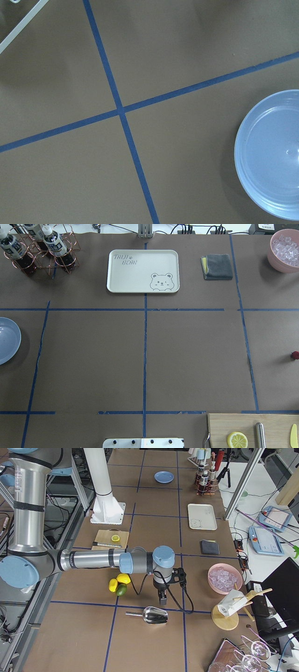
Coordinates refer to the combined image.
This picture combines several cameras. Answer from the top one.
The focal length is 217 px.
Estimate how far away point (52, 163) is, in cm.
35.0
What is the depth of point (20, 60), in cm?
35.4
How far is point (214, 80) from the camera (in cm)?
36.3
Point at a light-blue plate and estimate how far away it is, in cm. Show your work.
Pixel: (273, 154)
Opposite edges: (266, 97), (266, 211)
Span in the image = 211 − 97 = 114 px
Real span ≈ 18.4 cm
Distance = focal length × real span ÷ span in the image = 217 × 18.4 ÷ 114 = 35.0 cm
